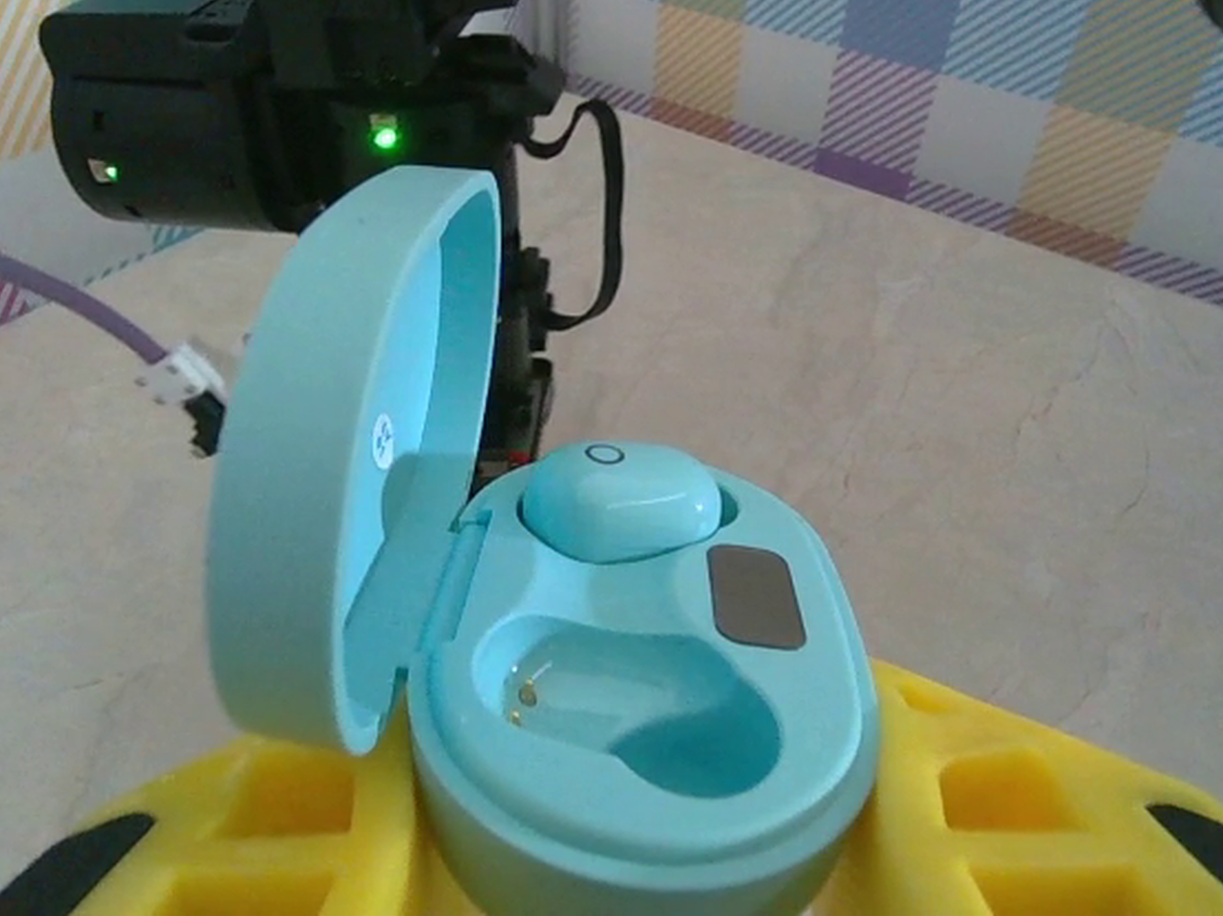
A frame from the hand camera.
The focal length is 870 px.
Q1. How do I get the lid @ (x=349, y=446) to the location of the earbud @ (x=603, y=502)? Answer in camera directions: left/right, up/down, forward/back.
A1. right: 0.6 inches, then down: 0.3 inches, then forward: 1.3 inches

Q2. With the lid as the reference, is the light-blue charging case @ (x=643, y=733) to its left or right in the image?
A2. right

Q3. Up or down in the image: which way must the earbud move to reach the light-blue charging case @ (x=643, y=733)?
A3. down

